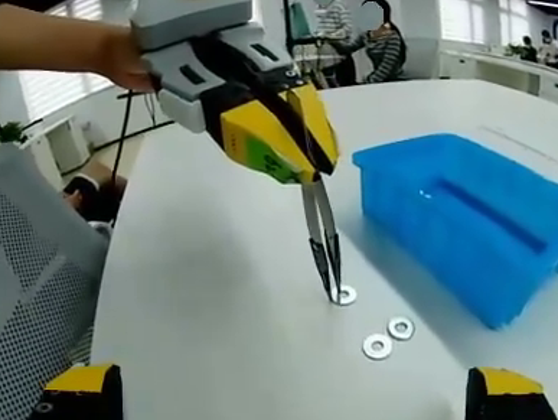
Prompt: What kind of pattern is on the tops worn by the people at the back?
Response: They have horizontal stripes.

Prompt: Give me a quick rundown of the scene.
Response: A hand-held yellow and black gripper with tweezer-like tips is reaching down to one of three metal washers on a white table. A blue plastic bin sits to the right. Behind it is a bright office-like room with people seated in the background and a grey mesh chair at the left.

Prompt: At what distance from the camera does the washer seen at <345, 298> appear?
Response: 17.9 centimetres

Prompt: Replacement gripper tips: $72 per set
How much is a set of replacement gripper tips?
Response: $72 per set

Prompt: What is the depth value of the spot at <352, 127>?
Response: 46.6 centimetres

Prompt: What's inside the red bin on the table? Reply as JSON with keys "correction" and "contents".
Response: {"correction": "the bin is blue, not red", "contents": "no loose items visible"}

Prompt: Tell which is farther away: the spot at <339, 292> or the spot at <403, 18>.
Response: The spot at <403, 18>

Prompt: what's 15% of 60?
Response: 15% of 60 is 9.

